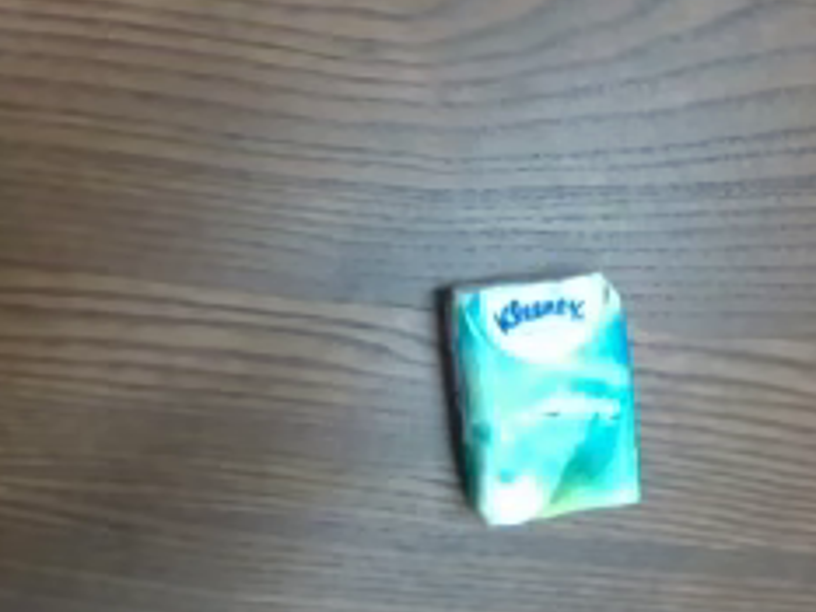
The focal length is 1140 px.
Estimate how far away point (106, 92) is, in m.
0.37
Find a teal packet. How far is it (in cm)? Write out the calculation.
Position in the image: (541, 337)
Opposite edges: (534, 283), (555, 516)
Apparent span = sqrt((555 - 534)^2 + (516 - 283)^2) = 234 px
Physical span: about 7.4 cm
Distance = focal length * physical span / apparent span = 1140 * 7.4 / 234 = 36.1 cm
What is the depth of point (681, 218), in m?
0.39
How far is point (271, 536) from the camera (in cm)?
37.2
